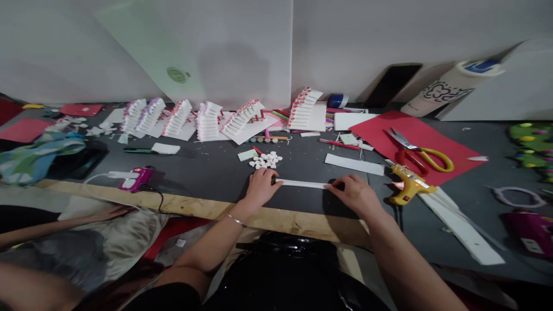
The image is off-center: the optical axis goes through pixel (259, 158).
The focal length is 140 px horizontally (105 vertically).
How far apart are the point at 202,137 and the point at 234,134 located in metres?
0.129

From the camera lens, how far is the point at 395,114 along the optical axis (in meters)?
0.471

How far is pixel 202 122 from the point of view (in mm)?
512

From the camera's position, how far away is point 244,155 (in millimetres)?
463

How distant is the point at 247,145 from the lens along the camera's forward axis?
0.483 m

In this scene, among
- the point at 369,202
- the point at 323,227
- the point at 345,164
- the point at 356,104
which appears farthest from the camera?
the point at 356,104

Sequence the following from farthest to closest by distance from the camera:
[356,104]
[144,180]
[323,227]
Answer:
[356,104] > [144,180] > [323,227]

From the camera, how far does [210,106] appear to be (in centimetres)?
49.7

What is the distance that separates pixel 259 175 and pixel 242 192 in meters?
0.098

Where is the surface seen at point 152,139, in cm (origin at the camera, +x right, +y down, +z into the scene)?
(-44.3, -10.2, 56.2)

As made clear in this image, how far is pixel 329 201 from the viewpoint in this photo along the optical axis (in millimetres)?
361

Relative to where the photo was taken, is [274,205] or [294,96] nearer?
[274,205]

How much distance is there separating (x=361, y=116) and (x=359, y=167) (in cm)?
25.2

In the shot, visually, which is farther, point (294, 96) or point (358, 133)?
point (294, 96)

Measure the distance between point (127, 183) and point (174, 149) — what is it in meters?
0.197

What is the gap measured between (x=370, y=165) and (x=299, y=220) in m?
0.295

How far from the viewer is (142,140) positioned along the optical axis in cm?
56.4

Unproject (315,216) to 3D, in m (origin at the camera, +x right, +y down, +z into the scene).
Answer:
(0.144, 0.200, 0.352)

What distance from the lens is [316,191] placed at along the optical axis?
14.95 inches

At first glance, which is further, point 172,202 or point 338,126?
point 338,126

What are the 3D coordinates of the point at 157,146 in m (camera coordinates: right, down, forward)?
(-0.362, -0.054, 0.480)

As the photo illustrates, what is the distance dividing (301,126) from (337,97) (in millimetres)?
191

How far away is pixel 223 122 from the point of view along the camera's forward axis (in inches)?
21.55
